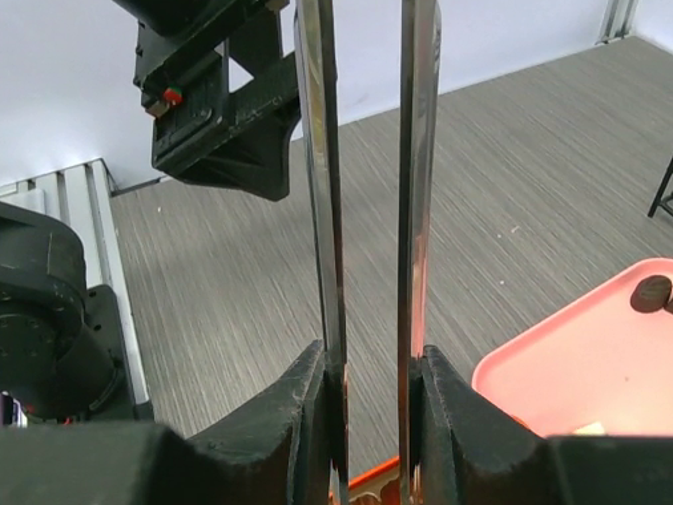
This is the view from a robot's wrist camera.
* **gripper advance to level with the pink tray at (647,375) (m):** 0.109
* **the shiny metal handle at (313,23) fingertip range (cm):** 9.5
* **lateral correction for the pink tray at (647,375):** right
